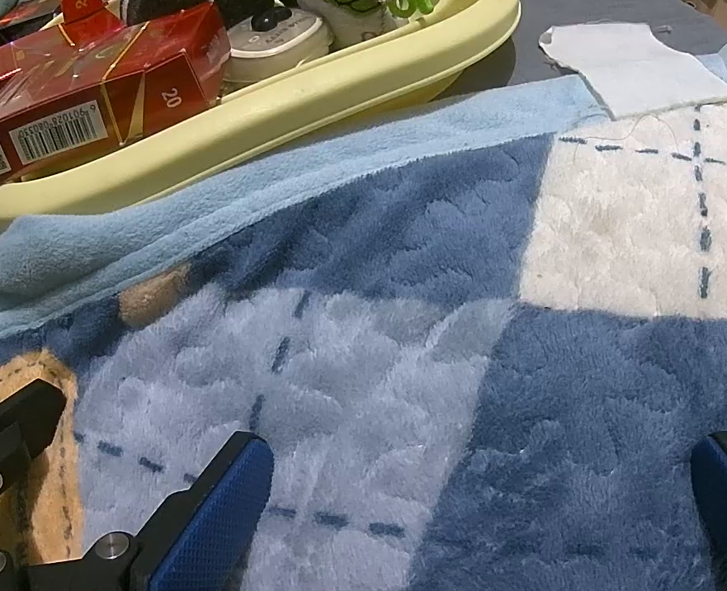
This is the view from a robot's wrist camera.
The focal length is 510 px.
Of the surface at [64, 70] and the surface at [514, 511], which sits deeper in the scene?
surface at [64, 70]
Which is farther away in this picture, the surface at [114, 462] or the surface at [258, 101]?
surface at [258, 101]
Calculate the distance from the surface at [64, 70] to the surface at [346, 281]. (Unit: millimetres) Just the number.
158
